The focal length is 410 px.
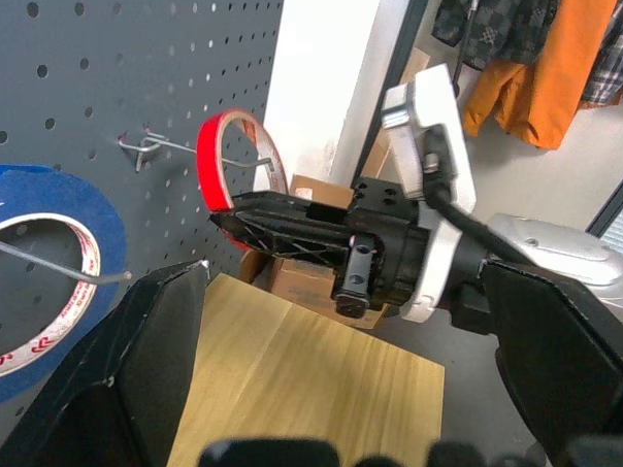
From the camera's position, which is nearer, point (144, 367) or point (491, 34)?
point (144, 367)

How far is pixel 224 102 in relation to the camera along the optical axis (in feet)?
1.208

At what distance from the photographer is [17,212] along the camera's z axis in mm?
178

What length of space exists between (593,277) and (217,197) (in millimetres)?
204

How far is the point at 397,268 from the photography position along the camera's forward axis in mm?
192

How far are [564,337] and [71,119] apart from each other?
0.239 metres

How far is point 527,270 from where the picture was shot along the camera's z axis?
8.9 centimetres

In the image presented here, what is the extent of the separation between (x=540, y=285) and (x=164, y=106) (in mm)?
275

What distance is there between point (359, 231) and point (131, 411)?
0.475 ft

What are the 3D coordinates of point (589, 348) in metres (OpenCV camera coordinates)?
(0.047, 0.020, 0.068)

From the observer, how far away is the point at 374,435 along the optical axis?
1.132ft

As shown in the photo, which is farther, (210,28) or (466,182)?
(210,28)

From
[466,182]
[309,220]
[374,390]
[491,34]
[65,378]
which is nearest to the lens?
[65,378]

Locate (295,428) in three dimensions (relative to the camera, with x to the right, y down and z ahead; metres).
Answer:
(-0.013, 0.162, 0.333)

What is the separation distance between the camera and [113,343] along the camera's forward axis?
2.56 inches

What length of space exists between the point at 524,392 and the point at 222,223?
0.569ft

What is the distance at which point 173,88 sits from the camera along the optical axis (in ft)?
0.955

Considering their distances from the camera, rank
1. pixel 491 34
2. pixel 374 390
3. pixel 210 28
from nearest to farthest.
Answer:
pixel 210 28 < pixel 374 390 < pixel 491 34

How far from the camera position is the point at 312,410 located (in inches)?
13.83

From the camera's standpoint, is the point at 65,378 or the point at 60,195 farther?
the point at 60,195

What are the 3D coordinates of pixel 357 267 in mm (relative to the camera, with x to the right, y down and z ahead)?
(21, 15, 183)

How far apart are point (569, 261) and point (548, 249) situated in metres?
0.012

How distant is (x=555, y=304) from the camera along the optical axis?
7.6 centimetres
